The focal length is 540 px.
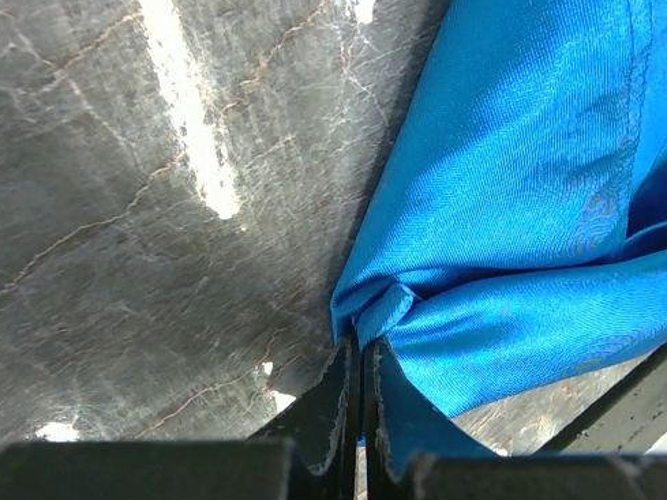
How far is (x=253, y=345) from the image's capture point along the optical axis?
5.26 inches

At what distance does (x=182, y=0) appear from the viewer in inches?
3.68

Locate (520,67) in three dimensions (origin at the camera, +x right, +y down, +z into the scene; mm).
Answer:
(43, -42, 123)

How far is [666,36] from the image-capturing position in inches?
6.87

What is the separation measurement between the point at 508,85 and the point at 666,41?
9.4cm

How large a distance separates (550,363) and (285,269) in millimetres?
105

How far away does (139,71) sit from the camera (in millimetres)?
94

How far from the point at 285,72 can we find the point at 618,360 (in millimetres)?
174

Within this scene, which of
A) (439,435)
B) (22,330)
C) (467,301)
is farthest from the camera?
(467,301)

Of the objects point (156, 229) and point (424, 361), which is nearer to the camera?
point (156, 229)

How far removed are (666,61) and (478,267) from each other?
0.104 meters

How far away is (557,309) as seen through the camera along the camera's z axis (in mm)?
171

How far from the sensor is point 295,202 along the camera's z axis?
0.403 feet

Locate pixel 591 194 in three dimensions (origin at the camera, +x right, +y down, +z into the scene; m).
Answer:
(0.080, -0.017, 0.162)

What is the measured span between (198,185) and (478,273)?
0.088m

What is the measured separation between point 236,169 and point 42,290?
0.043m

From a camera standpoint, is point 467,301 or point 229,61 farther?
point 467,301

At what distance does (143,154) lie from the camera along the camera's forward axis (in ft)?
0.329

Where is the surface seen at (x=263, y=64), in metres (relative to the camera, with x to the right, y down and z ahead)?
(-0.013, -0.036, 0.106)

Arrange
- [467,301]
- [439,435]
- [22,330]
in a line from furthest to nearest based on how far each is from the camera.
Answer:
[467,301], [22,330], [439,435]

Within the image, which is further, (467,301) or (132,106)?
(467,301)

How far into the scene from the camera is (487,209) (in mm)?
144

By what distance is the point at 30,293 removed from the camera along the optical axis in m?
0.099
